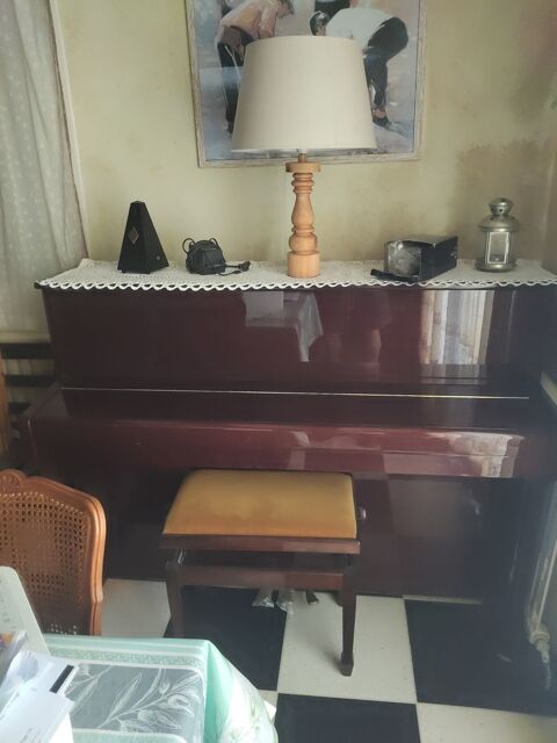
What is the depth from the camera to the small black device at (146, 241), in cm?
173.6
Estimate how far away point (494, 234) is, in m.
1.56
